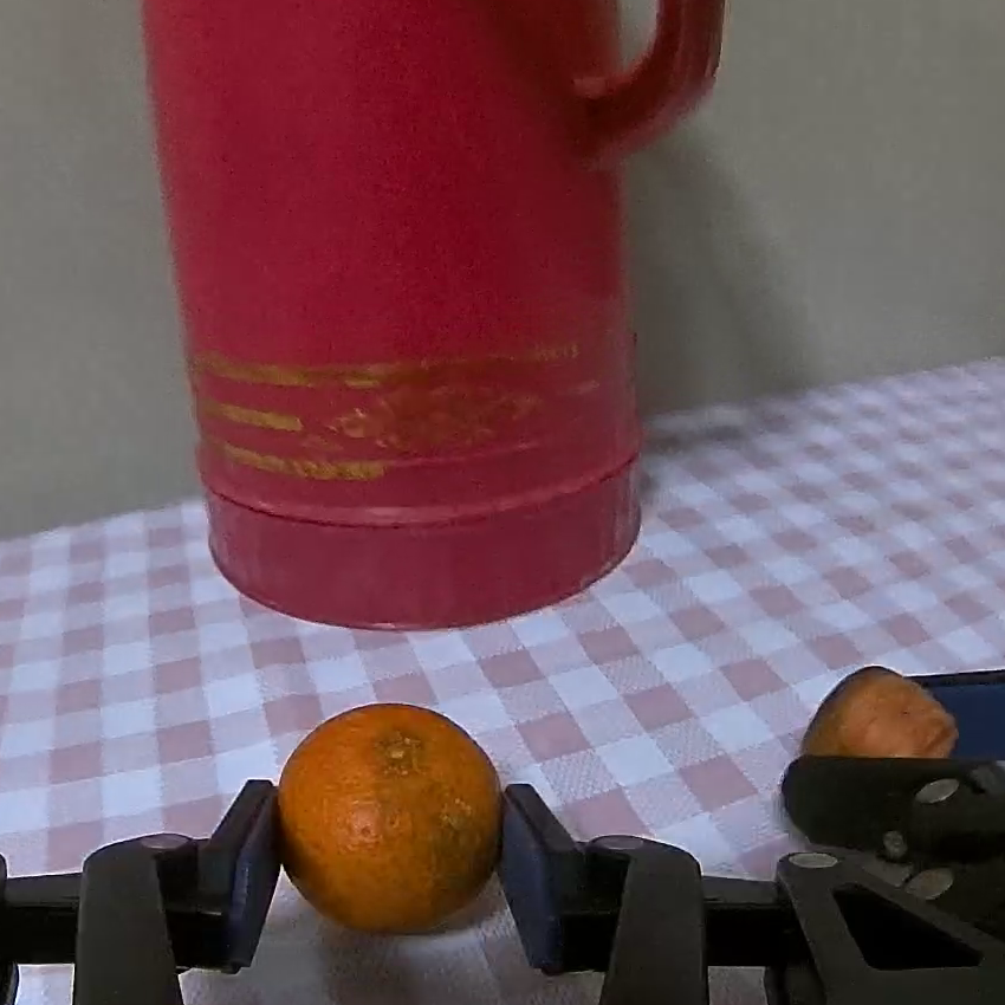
The large orange @ (388, 796) has a depth from the camera of 129 mm.
The width of the large orange @ (388, 796) is 35 mm.
